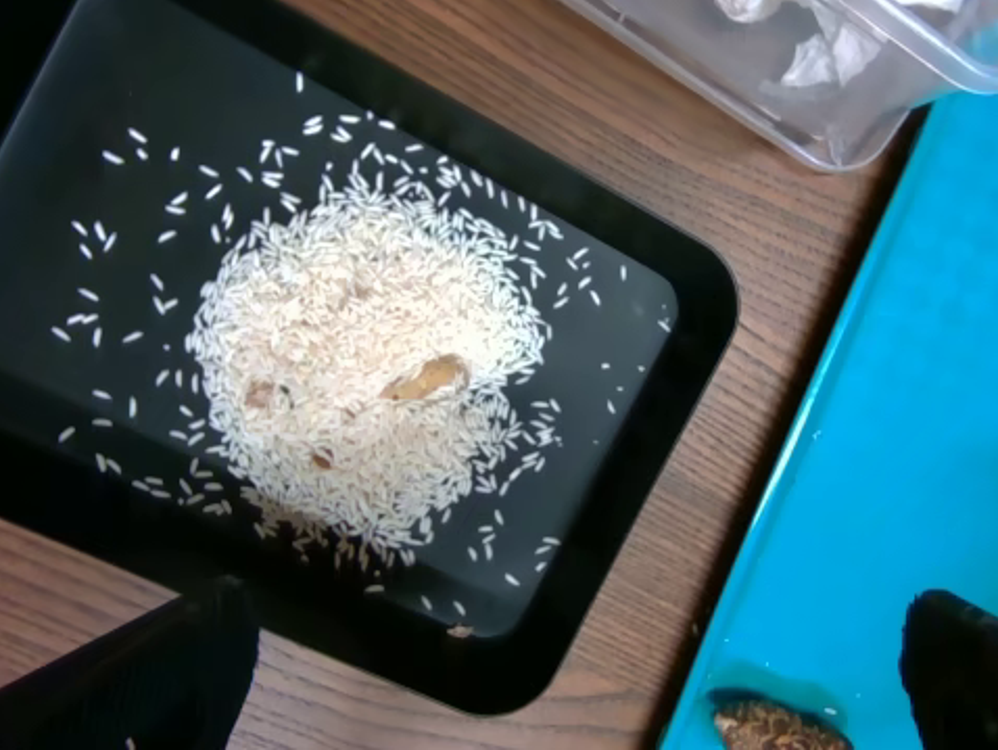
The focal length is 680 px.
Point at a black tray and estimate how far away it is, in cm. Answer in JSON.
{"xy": [17, 143], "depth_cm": 23.6}
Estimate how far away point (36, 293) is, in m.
0.241
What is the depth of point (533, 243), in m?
0.264
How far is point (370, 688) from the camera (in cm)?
27.2
